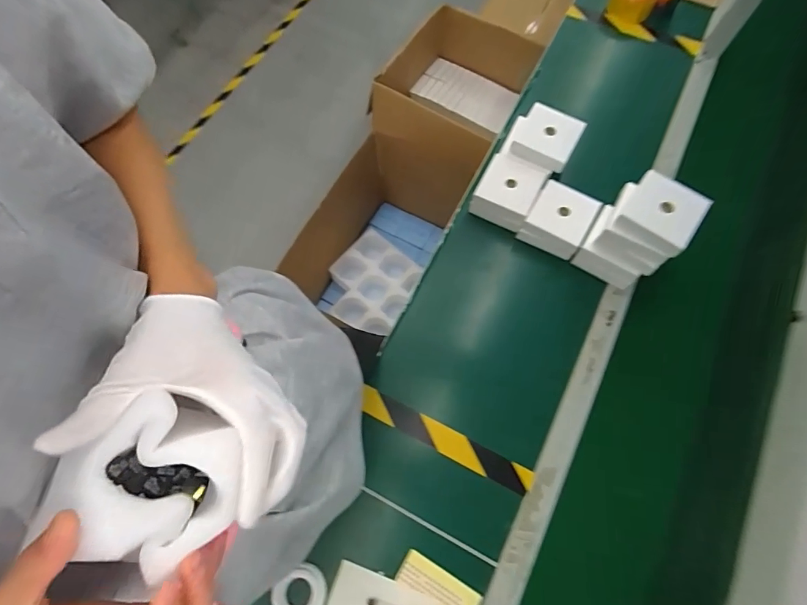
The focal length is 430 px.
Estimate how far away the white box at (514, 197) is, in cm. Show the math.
Endpoints: (523, 160), (492, 223)
True span ≈ 12.9 cm
Span in the image = √((523 - 492)² + (223 - 160)²) = 70 px
Distance from the camera = focal length × true span / span in the image = 430 × 12.9 / 70 = 79.2 cm
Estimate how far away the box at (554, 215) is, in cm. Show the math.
Endpoints: (576, 190), (542, 250)
True span ≈ 12.2 cm
Span in the image = √((576 - 542)² + (250 - 190)²) = 69 px
Distance from the camera = focal length × true span / span in the image = 430 × 12.2 / 69 = 76.0 cm
